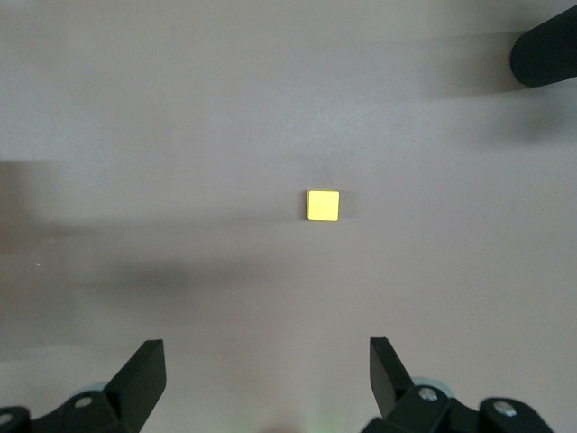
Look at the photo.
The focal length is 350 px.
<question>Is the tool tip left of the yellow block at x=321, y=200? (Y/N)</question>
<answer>Y</answer>
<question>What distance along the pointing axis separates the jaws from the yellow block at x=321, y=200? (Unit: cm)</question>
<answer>about 43.2 centimetres</answer>
